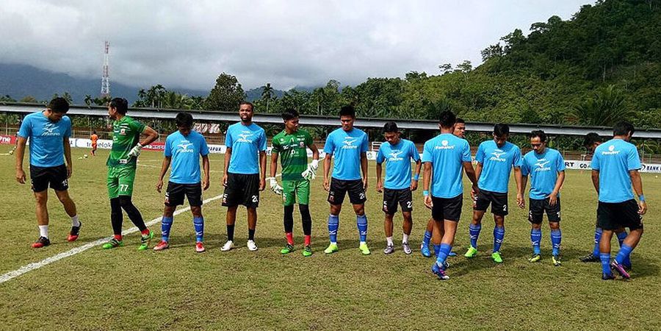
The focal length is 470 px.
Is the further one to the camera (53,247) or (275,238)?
(275,238)

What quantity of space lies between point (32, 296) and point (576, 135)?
46870 mm

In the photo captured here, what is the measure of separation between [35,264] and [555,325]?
19.2 ft

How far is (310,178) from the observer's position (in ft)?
22.6

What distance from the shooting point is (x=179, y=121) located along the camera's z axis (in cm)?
670

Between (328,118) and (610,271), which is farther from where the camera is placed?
(328,118)

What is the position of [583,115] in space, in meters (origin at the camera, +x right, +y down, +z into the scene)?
(32.71, -6.41, 60.56)

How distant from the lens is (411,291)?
205 inches

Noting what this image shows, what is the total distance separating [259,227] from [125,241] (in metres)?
2.40

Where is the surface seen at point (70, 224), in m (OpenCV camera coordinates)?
(-4.55, 1.03, 8.20)

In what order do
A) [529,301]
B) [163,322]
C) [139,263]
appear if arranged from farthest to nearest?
[139,263], [529,301], [163,322]

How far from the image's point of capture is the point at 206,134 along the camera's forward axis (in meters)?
49.2

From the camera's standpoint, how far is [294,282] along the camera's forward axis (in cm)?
543

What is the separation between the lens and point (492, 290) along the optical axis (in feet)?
17.5

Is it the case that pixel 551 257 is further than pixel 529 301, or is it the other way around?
pixel 551 257

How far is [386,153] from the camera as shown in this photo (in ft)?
23.1

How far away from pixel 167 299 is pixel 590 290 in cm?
475

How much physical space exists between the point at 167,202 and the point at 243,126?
1.51 meters

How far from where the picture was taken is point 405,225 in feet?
23.0

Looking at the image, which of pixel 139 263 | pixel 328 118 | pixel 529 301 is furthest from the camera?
pixel 328 118

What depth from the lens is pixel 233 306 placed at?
181 inches

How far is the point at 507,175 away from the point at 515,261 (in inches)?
48.8

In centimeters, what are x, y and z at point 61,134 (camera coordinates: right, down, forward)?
(-398, -46, 693)
